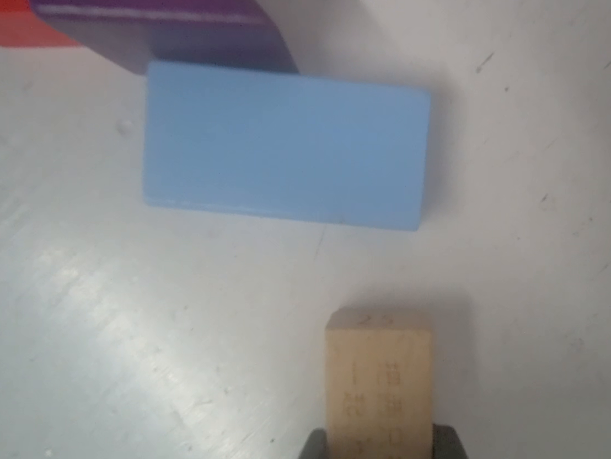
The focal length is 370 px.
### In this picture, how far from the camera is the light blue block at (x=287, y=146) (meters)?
I'd estimate 0.076 meters.

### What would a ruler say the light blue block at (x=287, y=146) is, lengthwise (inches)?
It measures roughly 2.2 inches.

